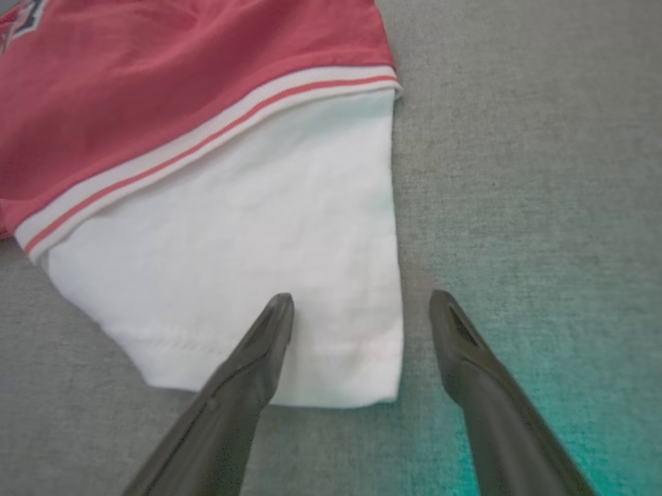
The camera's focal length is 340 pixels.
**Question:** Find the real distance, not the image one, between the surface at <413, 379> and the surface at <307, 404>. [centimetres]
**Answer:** 3.0 cm

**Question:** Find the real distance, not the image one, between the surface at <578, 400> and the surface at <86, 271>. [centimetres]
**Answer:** 15.8 cm

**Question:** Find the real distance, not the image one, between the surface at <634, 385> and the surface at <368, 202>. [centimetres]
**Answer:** 9.0 cm

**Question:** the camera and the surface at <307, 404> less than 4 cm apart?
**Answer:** no

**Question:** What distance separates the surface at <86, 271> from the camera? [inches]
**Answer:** Roughly 4.9 in.

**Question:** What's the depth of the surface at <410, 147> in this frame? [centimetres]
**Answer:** Depth: 12.9 cm.

